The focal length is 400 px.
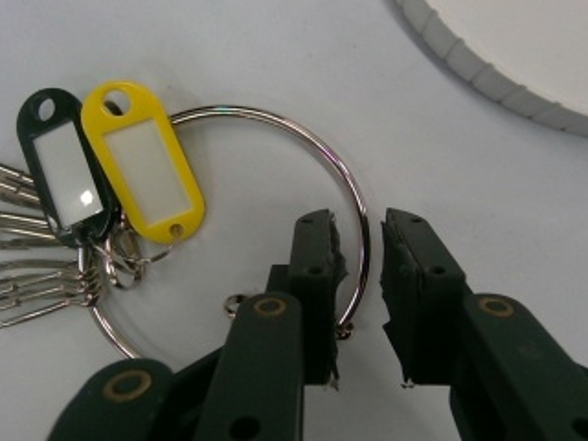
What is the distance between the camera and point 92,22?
129 mm

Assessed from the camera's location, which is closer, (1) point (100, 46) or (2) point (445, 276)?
(2) point (445, 276)

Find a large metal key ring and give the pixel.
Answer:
[340, 173]

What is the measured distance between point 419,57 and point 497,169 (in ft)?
0.135

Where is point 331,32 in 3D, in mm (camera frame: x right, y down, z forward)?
(12, -57, 120)

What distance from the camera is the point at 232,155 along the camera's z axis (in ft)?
0.412

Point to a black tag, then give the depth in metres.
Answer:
(65,169), 0.119 metres

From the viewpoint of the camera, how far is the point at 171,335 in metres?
0.131

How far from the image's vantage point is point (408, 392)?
0.406 ft

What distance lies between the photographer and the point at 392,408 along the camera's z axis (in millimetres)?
125

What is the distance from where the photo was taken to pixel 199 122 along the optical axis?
126mm

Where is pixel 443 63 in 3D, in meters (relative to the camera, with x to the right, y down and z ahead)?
(0.045, -0.047, 0.116)

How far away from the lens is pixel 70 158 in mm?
119

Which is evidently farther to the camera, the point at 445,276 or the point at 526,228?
the point at 526,228

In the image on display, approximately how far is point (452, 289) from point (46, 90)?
124mm

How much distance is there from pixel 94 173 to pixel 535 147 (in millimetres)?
130

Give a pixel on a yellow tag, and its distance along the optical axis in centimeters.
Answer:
(146, 164), 11.8 centimeters

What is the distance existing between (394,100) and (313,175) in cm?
3.3

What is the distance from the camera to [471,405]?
65 mm
